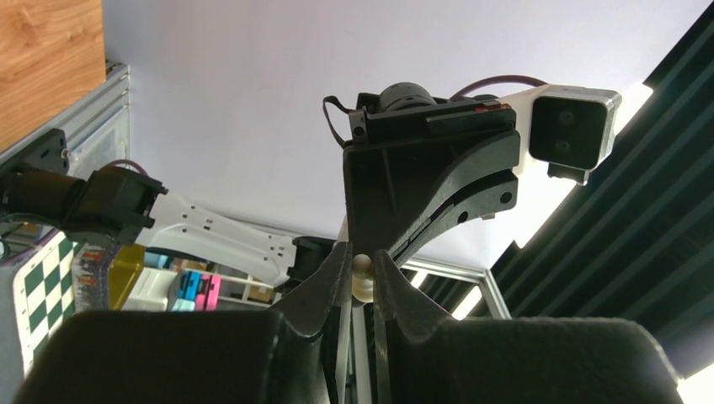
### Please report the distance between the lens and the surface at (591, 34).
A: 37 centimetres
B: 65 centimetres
B

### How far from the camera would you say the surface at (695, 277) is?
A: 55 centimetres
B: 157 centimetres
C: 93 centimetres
B

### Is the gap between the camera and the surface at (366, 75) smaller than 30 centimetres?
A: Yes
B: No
B

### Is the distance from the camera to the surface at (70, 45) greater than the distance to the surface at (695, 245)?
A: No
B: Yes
A

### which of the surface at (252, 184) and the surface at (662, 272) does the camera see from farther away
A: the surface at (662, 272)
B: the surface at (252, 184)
A

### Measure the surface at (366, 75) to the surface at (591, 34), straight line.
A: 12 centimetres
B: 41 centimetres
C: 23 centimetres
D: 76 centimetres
B

